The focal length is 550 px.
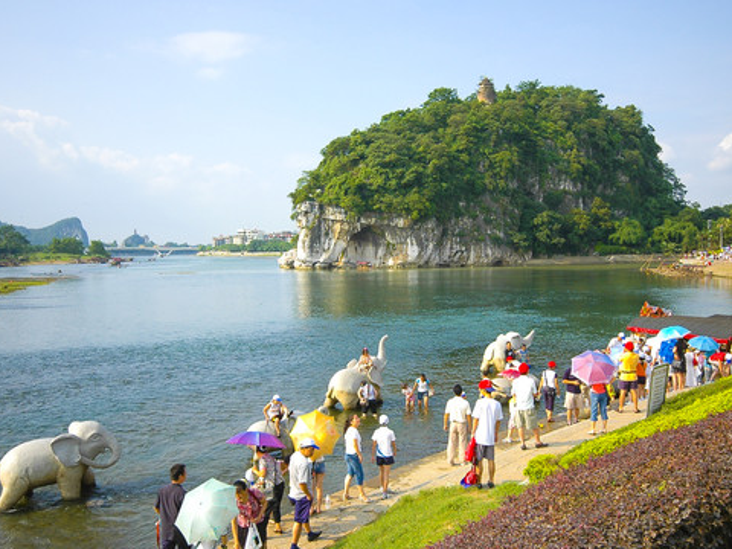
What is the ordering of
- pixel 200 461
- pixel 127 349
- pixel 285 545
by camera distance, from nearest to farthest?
1. pixel 285 545
2. pixel 200 461
3. pixel 127 349

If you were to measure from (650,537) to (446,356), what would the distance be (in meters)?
21.9

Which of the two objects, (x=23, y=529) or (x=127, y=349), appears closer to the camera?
(x=23, y=529)

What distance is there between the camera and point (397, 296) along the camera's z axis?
179ft

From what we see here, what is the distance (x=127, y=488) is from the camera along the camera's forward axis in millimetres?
12724

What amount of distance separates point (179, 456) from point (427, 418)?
24.2 ft

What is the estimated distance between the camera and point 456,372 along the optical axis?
2297cm

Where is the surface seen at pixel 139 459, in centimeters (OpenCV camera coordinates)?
(-590, 484, 1448)

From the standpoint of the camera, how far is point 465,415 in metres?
11.8

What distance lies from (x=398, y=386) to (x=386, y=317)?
1897cm

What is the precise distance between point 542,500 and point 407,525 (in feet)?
11.4

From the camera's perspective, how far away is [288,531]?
33.0 feet

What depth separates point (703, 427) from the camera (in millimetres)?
7052

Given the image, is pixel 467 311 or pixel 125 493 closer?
pixel 125 493

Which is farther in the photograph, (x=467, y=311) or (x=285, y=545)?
(x=467, y=311)

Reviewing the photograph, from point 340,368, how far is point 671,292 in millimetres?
40547

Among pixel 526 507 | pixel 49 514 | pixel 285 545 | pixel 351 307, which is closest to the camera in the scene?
pixel 526 507

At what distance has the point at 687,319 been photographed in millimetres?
23812

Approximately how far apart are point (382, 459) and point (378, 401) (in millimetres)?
7984

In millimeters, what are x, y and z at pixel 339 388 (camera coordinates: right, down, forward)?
(-875, 3758, 18259)

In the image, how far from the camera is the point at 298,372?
949 inches

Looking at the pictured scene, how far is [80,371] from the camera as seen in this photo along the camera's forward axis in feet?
83.3

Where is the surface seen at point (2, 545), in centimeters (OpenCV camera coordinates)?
(-678, 506, 1040)
